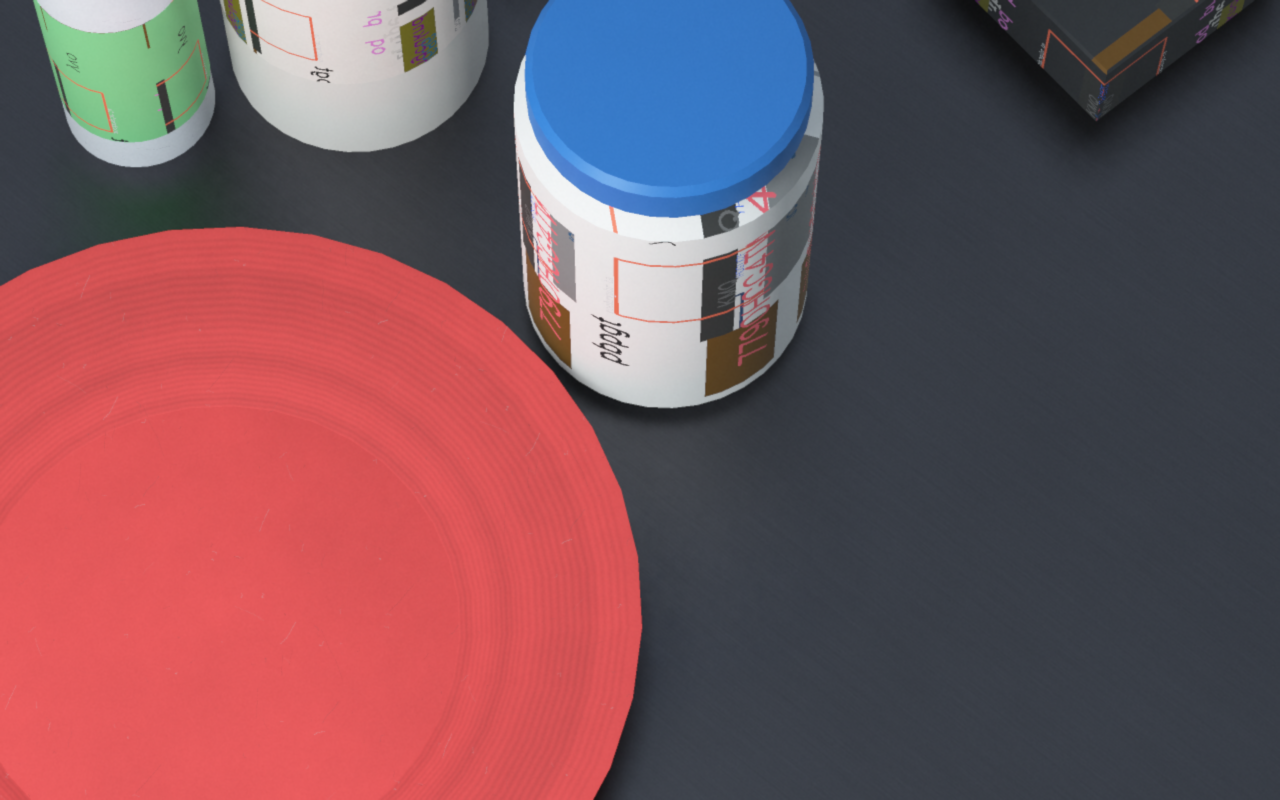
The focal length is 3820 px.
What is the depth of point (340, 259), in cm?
107.1
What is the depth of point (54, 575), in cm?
104.4
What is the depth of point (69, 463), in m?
1.06
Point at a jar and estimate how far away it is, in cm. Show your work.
Pixel: (667, 191)
Edges: (519, 204), (814, 204)
Size in the image = 814 - 519 = 295 px
Real size ≈ 7.8 cm
Distance = focal length × real size / size in the image = 3820 × 7.8 / 295 = 101.0 cm
